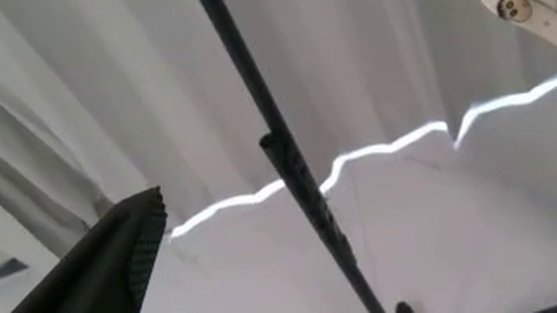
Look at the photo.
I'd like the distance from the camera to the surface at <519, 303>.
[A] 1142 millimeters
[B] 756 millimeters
A

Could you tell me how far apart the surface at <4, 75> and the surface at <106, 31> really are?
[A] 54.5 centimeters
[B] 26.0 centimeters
B

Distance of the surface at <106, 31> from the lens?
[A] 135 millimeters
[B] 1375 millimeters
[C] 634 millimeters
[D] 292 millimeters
B

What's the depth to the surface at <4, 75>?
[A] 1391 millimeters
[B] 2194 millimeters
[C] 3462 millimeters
A

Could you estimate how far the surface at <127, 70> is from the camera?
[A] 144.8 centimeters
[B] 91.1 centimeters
A

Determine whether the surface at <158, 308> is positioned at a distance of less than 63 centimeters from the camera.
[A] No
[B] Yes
A

